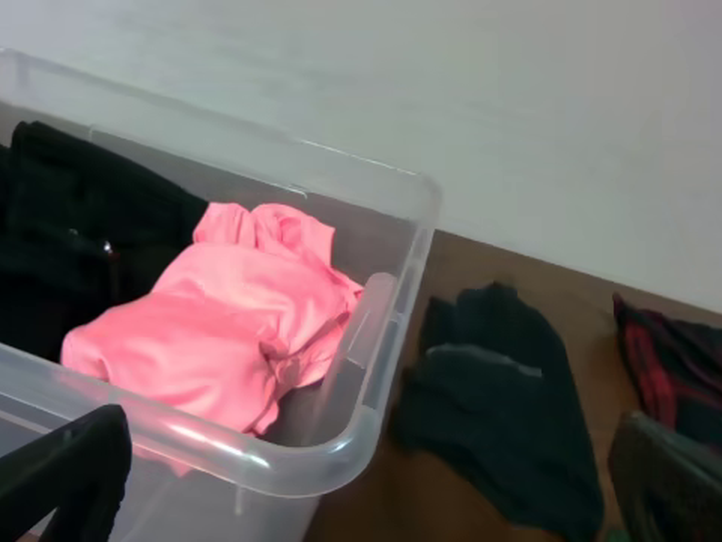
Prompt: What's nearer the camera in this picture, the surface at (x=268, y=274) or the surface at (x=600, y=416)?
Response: surface at (x=268, y=274)

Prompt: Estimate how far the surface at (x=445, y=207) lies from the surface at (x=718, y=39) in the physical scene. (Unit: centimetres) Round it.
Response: 32

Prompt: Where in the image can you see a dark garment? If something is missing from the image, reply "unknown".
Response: (x=503, y=393)

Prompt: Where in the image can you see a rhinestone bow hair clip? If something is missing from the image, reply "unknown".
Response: unknown

